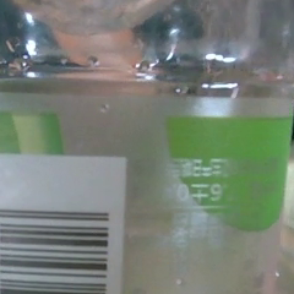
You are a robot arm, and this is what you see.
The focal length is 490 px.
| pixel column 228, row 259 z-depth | 0.063 metres |
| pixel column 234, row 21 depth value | 0.065 metres |
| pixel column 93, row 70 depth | 0.058 metres |
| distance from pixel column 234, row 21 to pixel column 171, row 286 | 0.034 metres |
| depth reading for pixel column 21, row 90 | 0.057 metres |
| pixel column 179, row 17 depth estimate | 0.063 metres |
